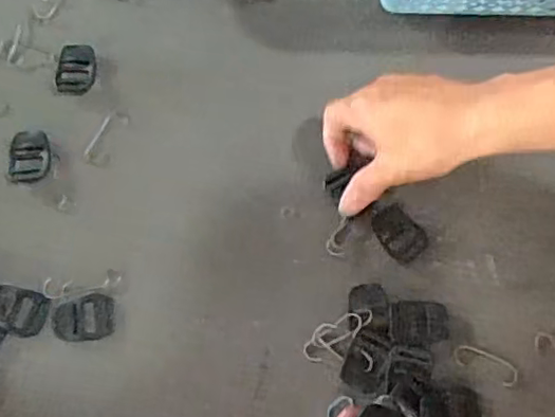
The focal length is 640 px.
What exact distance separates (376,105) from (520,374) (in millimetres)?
195

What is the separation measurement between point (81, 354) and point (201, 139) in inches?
6.60

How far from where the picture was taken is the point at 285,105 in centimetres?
47.2

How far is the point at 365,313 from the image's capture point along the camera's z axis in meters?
0.418

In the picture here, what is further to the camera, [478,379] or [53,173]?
[53,173]

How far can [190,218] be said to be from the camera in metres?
0.447

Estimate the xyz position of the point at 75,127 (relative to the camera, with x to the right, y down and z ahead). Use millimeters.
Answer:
(-146, -59, 469)

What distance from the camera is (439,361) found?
1.337 feet

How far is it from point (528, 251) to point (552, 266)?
0.018 m

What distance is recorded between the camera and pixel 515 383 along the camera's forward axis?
40.4 centimetres

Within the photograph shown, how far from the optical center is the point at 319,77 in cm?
47.6

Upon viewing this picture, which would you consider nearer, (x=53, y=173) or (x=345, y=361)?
(x=345, y=361)

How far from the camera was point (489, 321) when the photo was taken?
0.416 m

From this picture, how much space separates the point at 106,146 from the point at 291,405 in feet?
0.731

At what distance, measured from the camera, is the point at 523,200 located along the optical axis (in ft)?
1.436

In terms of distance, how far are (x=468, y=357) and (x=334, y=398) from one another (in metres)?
0.091

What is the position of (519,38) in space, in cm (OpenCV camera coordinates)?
(18.2, -12.7, 47.4)

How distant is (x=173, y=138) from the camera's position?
465mm

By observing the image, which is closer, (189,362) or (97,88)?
(189,362)

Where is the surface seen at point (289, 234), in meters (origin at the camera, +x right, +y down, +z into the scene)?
(0.008, 0.018, 0.439)

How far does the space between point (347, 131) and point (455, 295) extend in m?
0.130
